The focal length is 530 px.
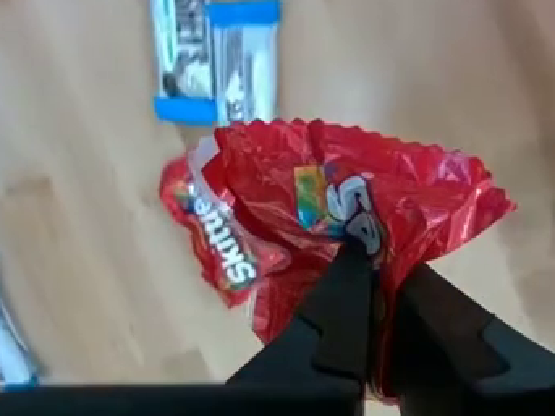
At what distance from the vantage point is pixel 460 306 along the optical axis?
7.6 centimetres

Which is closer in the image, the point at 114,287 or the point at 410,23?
the point at 410,23

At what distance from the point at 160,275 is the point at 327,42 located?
0.515 ft

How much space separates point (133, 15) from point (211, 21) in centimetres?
4.9

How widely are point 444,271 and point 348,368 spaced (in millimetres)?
201

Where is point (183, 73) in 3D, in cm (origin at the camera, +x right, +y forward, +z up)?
(-4.4, 25.7, 6.4)

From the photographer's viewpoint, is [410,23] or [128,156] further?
[128,156]

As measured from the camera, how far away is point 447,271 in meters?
0.249

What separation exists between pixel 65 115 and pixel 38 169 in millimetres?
38

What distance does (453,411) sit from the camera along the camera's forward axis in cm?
6.1

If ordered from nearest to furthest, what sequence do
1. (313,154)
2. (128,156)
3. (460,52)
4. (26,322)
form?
(313,154) → (460,52) → (128,156) → (26,322)

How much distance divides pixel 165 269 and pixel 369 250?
0.716 feet

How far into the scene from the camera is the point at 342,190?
103mm

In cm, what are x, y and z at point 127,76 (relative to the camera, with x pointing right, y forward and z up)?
(-7.7, 28.2, 6.8)

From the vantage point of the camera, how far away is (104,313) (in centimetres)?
32.4

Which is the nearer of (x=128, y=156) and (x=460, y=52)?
(x=460, y=52)

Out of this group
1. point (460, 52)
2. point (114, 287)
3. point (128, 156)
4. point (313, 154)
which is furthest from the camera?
point (114, 287)

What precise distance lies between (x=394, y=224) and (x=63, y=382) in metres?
0.314

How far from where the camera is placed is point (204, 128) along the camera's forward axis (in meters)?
0.273

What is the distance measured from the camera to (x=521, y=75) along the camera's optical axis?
0.711 ft

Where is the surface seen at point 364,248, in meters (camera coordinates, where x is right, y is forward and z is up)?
(0.017, 0.102, -0.008)

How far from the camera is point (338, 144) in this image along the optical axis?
0.105 metres

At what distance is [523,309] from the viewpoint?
24.1 cm
